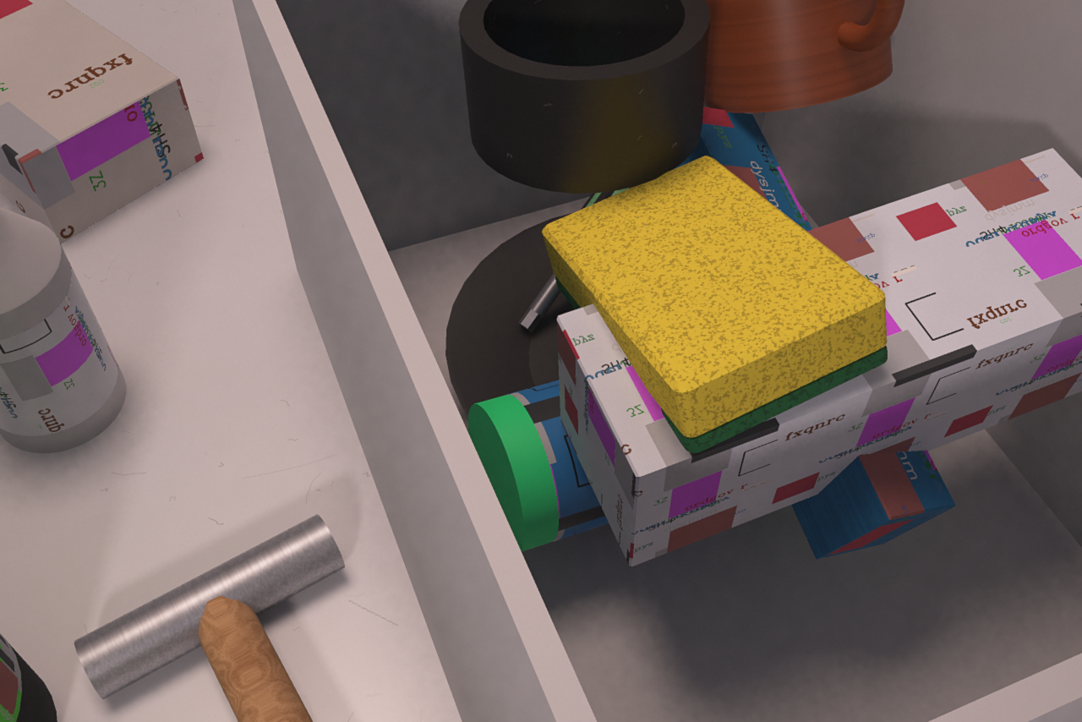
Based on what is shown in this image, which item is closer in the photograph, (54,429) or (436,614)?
(436,614)

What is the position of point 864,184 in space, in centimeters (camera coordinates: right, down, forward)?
(17.3, -9.4, 56.4)

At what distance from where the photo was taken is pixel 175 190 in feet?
2.09

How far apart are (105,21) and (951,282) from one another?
627mm

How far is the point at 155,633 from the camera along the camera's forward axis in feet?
1.42

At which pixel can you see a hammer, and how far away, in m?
(221,626), 0.433 m

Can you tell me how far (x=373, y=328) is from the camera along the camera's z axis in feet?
1.04

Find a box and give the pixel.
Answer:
(937, 384)

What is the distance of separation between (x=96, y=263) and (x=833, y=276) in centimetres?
43.4

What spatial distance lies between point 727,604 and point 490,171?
0.882 ft

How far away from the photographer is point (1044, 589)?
47.3 cm

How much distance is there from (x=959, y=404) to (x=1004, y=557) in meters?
0.14

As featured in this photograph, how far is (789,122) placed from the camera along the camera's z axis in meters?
0.62

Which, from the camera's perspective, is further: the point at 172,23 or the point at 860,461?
the point at 172,23

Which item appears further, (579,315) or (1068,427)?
(1068,427)

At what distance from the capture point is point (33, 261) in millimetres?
450

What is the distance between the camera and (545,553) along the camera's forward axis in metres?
0.48

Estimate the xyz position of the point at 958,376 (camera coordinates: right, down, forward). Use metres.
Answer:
(0.143, 0.005, 0.360)

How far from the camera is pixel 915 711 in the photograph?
0.44 m
